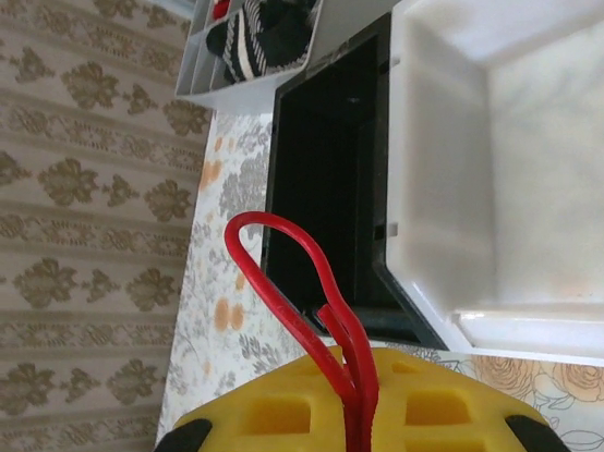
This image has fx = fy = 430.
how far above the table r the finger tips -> 15.6 cm
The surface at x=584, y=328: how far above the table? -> 4.3 cm
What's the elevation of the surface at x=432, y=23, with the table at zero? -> 6.4 cm
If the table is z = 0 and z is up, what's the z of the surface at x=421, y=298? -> 6.3 cm
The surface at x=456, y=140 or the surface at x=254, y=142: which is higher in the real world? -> the surface at x=456, y=140
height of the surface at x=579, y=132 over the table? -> 0.0 cm
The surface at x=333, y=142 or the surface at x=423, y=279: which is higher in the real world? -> the surface at x=423, y=279
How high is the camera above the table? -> 22.2 cm
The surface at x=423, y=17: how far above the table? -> 7.1 cm
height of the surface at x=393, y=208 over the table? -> 8.0 cm
